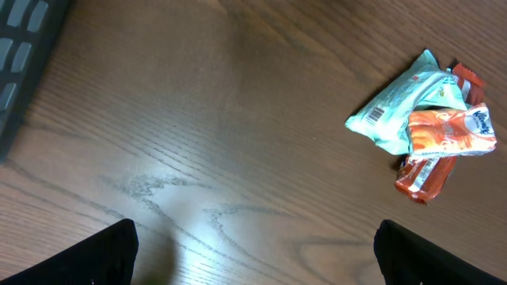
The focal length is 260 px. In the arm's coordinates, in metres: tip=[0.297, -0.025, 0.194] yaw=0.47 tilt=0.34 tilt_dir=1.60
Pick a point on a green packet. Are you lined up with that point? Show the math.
Green packet: pixel (425, 88)
Where the gripper would land: (228, 145)
Gap right in the picture ≈ 0.199 m
Gap up in the picture ≈ 0.066 m
Picture right, in the arm's axes = (cos(yaw), sin(yaw)) = (cos(0.47), sin(0.47)) = (0.892, 0.453)
Picture up, in the arm's axes = (-sin(yaw), cos(yaw)) = (-0.453, 0.892)
Move = gap right × picture right + gap up × picture up = 0.199 × (0.892, 0.453) + 0.066 × (-0.453, 0.892) = (0.148, 0.149) m
Goal = tip + move = (0.297, -0.025) + (0.148, 0.149) = (0.445, 0.124) m
Distance to move = √(0.148² + 0.149²) = 0.210 m
Lined up (within 0.02 m)? 0.210 ≥ 0.02, so no
